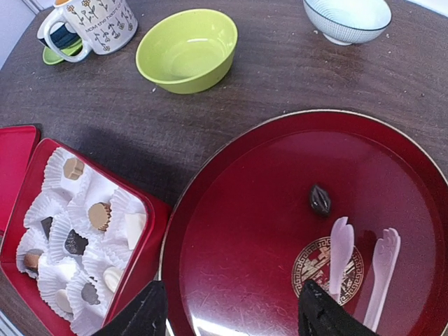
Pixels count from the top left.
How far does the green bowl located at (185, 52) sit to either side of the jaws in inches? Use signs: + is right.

-2.1

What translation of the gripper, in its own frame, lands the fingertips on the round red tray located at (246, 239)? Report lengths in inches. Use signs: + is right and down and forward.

+0.6, +2.3, +4.0

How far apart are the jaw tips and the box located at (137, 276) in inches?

4.8

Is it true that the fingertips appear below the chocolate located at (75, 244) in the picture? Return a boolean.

True

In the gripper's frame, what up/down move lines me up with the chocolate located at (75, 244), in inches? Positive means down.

+3.2

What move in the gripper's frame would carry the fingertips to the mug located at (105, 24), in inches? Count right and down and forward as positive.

-6.7, -6.4, +9.8

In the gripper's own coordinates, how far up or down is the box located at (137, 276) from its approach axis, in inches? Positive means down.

+2.8

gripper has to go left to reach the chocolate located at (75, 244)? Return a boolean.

True

